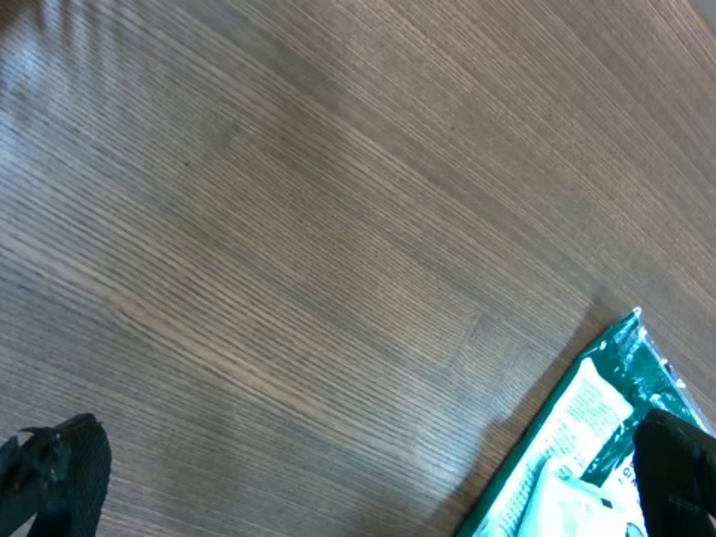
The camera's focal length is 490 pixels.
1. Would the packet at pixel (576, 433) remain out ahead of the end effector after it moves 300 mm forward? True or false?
false
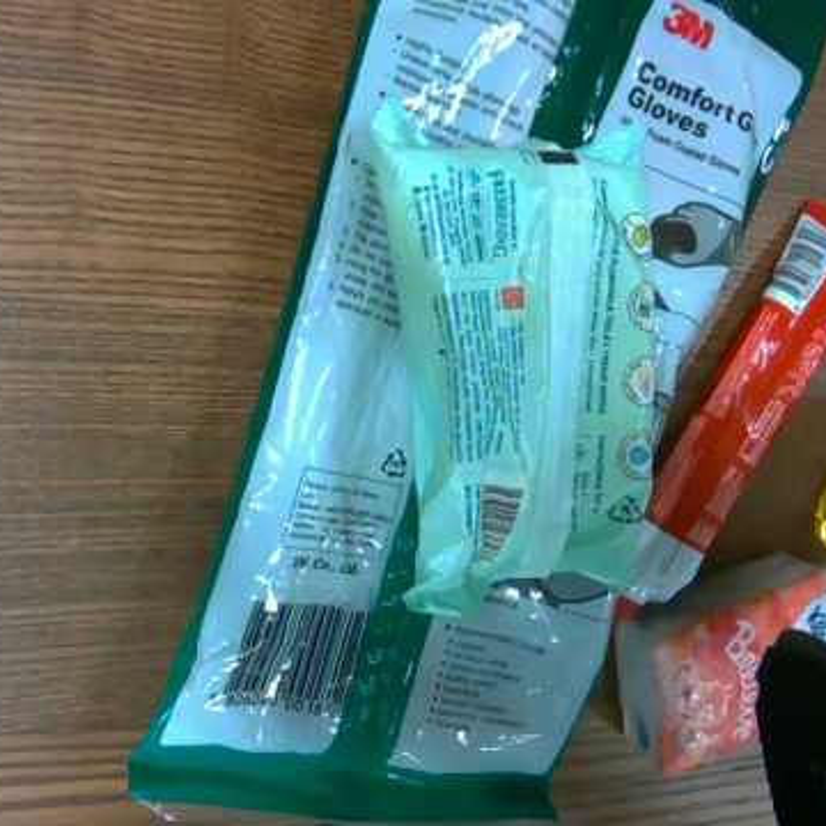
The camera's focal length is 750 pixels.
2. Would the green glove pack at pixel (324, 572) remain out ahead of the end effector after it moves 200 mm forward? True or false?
false
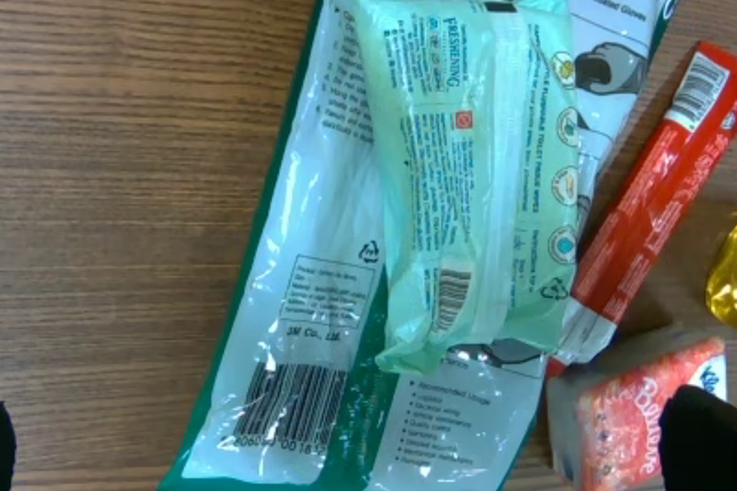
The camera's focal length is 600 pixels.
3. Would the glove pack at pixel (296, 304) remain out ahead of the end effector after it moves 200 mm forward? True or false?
false
